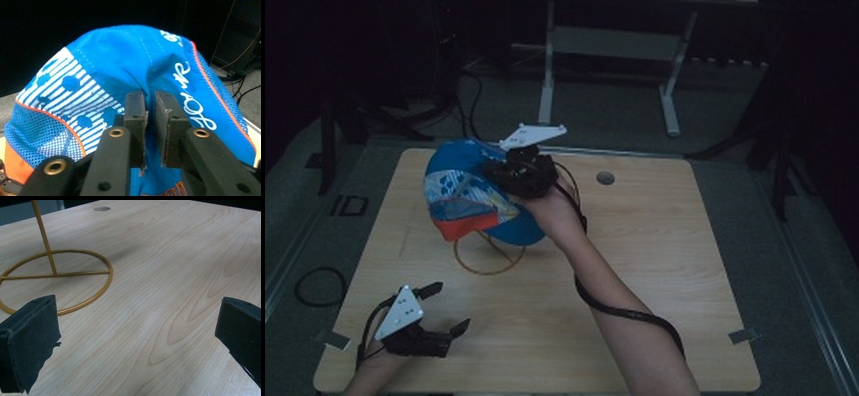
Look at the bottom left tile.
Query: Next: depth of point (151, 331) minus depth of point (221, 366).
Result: Roughly 2.6 cm.
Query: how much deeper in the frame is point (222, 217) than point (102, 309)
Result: Roughly 25.4 cm.
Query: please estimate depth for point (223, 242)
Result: Roughly 33.5 cm.
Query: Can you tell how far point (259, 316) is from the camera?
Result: Roughly 7.2 cm.
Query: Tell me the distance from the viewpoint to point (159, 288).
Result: Roughly 22.6 cm.
